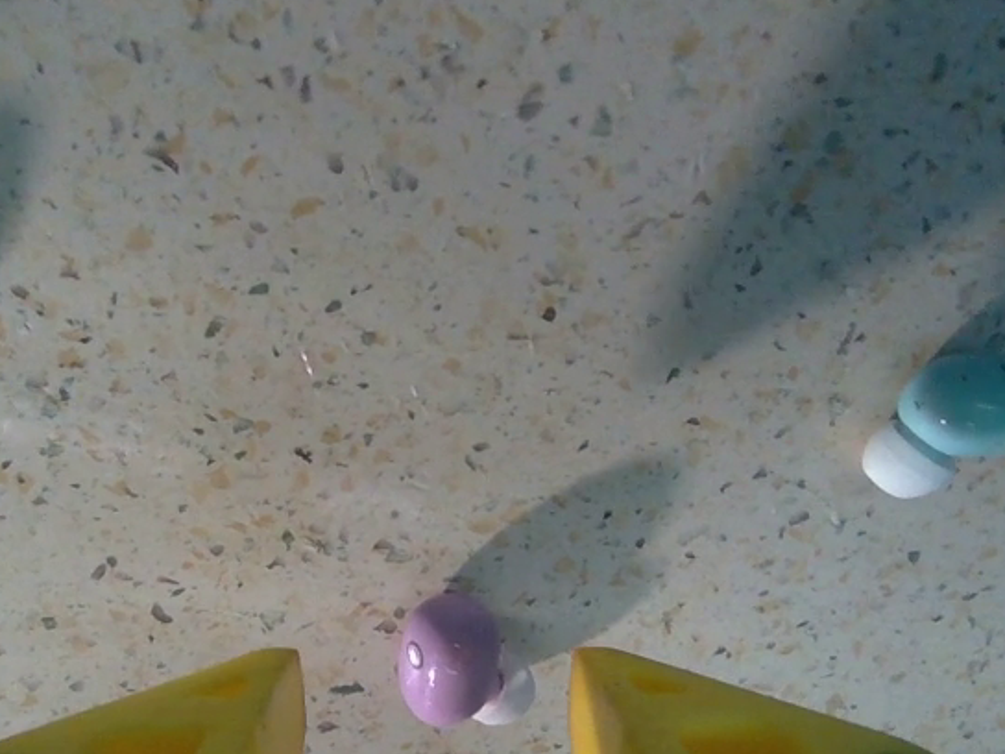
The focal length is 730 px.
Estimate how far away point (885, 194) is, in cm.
10.1
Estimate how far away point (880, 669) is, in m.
0.137
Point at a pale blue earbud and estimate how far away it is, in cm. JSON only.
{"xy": [948, 411], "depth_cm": 10.4}
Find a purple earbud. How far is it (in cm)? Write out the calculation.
Location: (446, 660)
Edges: (402, 699), (501, 641)
Size in pixels = sqrt((501 - 402)^2 + (699 - 641)^2) = 115 px
True size ≈ 1.8 cm
Depth = focal length * true size / size in pixels = 730 * 1.8 / 115 = 11.4 cm
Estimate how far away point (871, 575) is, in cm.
12.8
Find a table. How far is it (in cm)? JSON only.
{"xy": [387, 243], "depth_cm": 9.6}
